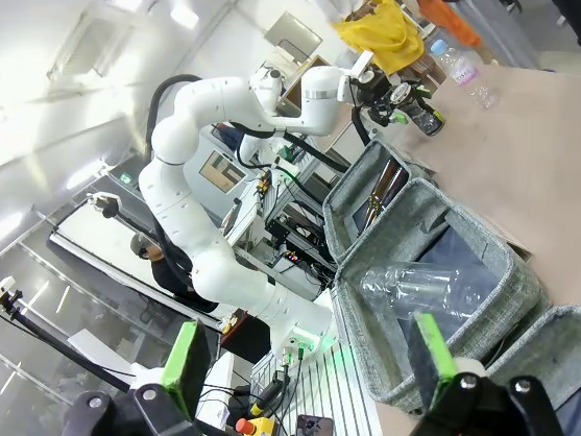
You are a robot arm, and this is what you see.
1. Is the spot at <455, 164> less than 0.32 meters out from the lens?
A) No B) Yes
A) No
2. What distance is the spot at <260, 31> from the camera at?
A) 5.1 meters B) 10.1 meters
A) 5.1 meters
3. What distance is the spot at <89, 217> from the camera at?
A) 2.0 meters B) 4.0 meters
B) 4.0 meters
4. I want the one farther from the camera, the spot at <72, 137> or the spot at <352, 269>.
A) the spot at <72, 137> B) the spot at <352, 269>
A) the spot at <72, 137>
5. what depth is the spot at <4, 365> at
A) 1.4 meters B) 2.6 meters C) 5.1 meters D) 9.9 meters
B) 2.6 meters
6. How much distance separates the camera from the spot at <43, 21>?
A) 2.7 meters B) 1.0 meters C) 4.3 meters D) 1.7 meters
D) 1.7 meters
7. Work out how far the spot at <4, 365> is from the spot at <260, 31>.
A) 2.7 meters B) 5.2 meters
B) 5.2 meters
